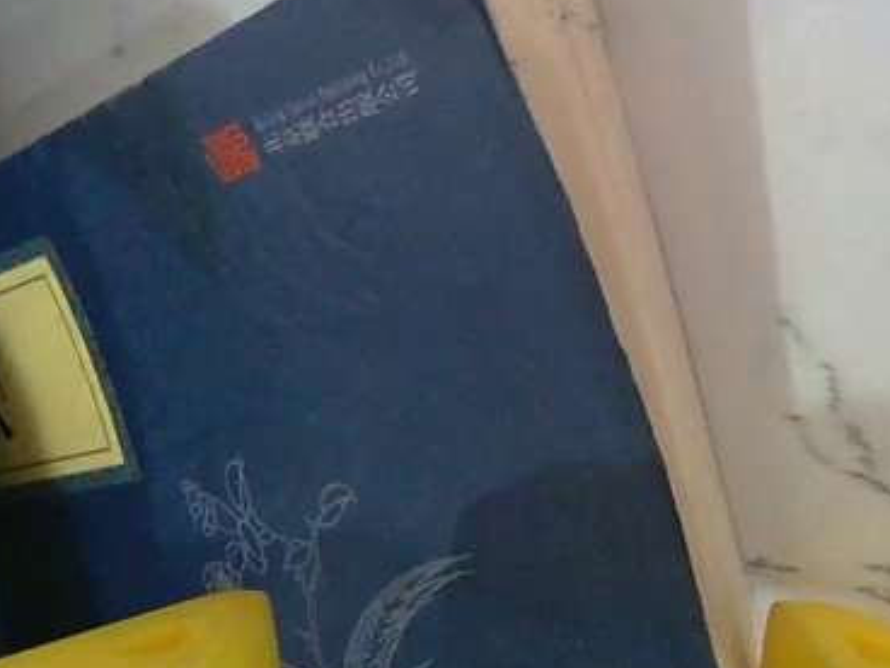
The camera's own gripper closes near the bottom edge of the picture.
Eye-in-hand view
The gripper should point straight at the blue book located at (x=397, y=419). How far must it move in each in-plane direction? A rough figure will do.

Centering the claw on the blue book located at (x=397, y=419) means moving it 13 millimeters left and 15 millimeters up.

